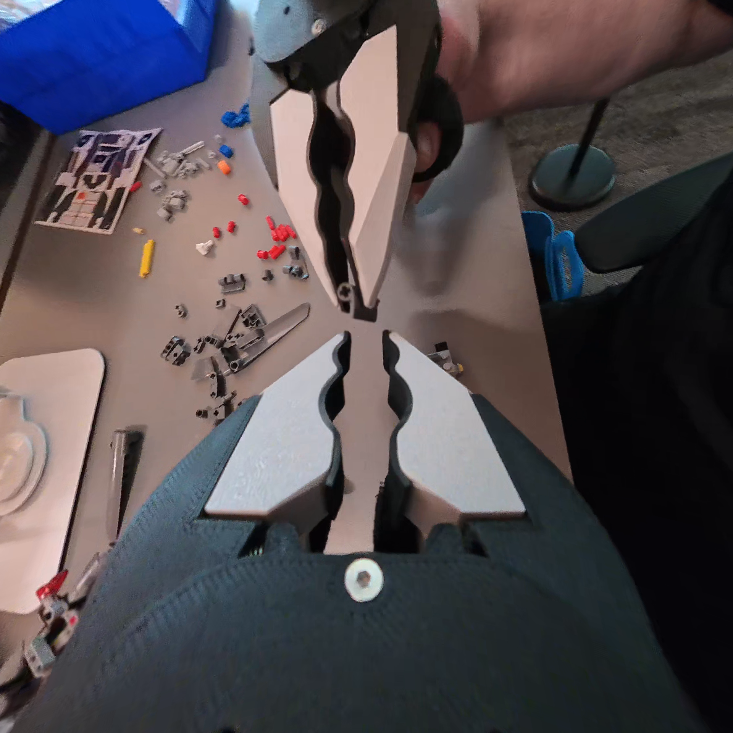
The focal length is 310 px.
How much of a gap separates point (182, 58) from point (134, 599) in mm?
529

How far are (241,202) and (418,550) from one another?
1.100 ft

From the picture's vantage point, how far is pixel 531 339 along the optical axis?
0.202 meters

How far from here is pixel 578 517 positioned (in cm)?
6.2

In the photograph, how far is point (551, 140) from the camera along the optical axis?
1.074m

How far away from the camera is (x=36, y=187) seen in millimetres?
429

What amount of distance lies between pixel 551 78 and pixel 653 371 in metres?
0.217

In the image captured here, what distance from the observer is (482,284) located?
0.724 feet

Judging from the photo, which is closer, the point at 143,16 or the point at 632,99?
the point at 143,16

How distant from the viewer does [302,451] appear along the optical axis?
76 millimetres

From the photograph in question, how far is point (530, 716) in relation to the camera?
3.7cm

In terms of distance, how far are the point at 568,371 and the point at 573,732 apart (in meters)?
0.356

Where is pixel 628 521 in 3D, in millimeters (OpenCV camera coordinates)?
(198, 117, 232)

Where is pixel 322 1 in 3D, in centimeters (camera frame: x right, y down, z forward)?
(-1.8, -14.8, 12.5)

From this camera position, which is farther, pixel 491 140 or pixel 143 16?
pixel 143 16

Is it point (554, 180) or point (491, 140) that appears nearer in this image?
point (491, 140)

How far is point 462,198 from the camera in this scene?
0.798 feet

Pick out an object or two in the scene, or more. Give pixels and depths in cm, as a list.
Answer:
- sticker sheet (99, 178): 38.8 cm
- grey table (455, 277): 22.8 cm
- blue bin (99, 60): 35.5 cm
- yellow axle (147, 258): 32.0 cm
- white board (47, 455): 28.6 cm
